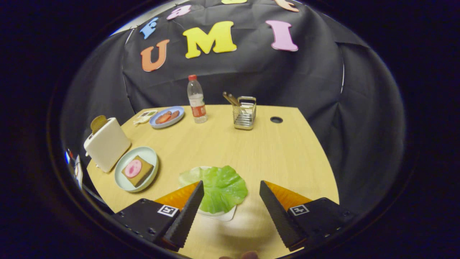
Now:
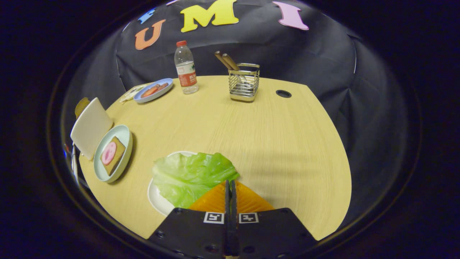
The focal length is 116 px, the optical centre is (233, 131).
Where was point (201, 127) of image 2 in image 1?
[214, 150]
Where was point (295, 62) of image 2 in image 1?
[288, 87]
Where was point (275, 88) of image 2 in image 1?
[269, 115]
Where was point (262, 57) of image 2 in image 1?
[258, 85]
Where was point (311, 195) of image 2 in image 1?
[299, 194]
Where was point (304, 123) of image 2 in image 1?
[292, 143]
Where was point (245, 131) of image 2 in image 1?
[247, 152]
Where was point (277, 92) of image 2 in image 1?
[271, 119]
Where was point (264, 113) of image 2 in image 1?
[261, 138]
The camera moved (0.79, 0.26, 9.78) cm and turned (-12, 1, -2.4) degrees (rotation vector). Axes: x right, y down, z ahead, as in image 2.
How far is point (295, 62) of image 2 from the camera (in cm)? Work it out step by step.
Same point in image 1: (288, 87)
Lens distortion: too large to triangulate
Depth by eye ≈ 43.8 cm
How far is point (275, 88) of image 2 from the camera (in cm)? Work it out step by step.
Same point in image 1: (269, 115)
Lens distortion: too large to triangulate
Depth by eye ≈ 37.5 cm
